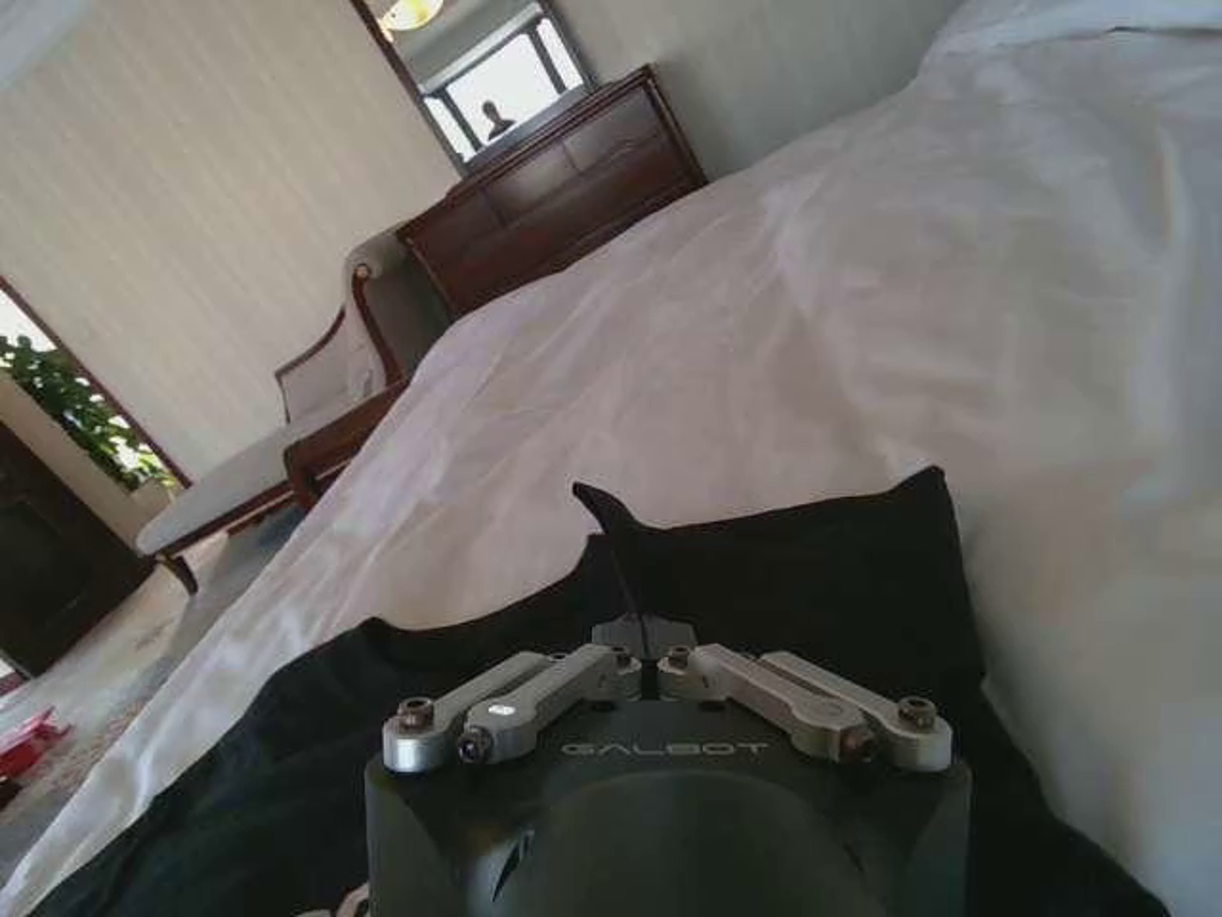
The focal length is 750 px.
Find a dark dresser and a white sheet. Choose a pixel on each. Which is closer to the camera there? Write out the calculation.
Dark dresser: at (608, 161), depth ≈ 277.7 cm
White sheet: at (965, 281), depth ≈ 48.2 cm
Depths: 48.2 < 277.7
Closer to the camera: white sheet
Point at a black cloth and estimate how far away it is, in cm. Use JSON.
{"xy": [850, 583], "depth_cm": 32.6}
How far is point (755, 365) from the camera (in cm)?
55.1
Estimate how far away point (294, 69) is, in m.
3.164
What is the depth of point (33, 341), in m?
4.848
